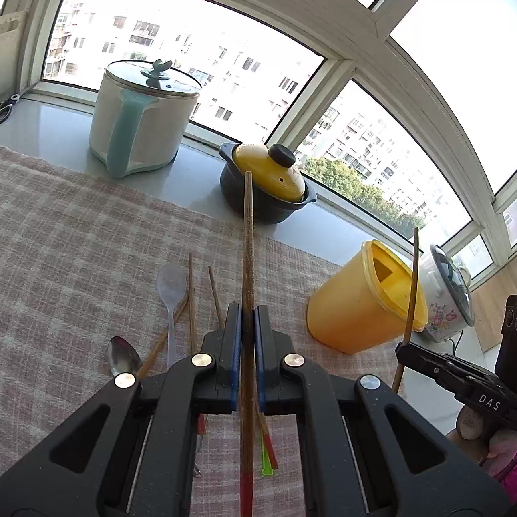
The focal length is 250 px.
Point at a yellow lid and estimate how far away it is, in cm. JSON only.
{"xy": [275, 176], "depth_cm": 38.2}
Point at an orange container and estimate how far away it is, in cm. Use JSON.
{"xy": [357, 311], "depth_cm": 27.5}
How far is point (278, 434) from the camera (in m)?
0.23
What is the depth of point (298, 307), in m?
0.36
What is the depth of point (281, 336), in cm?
9.6
